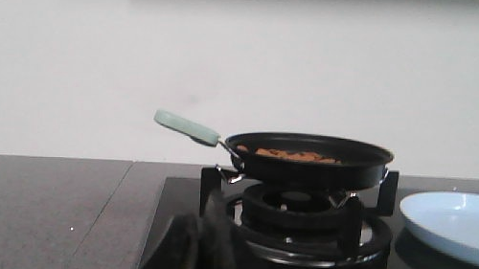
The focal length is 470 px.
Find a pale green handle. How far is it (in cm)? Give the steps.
Location: (187, 127)
Edges: (155, 112), (219, 143)
Size in pixels = √((219 − 155)² + (143 − 112)²) = 71 px
True size ≈ 6.6 cm
Depth = focal length × true size / size in pixels = 470 × 6.6 / 71 = 43.7 cm
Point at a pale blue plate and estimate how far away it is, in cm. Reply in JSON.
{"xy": [460, 226], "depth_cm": 51.0}
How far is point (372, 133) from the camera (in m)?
0.75
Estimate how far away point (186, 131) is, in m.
0.42
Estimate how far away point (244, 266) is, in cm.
9.5
